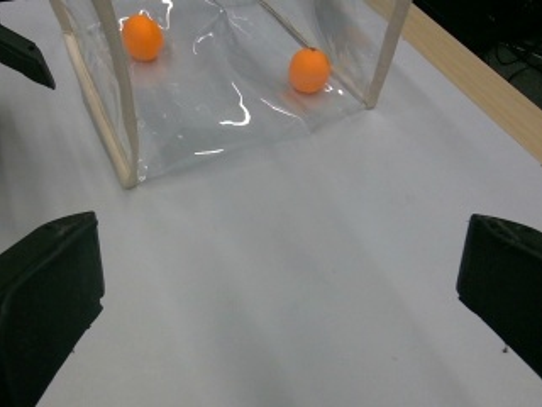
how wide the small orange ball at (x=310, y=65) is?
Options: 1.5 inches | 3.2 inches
1.5 inches

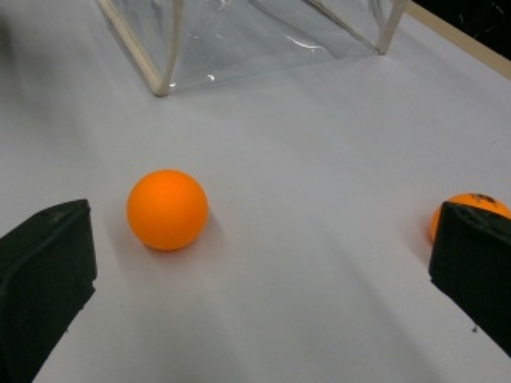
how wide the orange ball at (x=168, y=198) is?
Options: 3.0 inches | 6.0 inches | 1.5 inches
1.5 inches

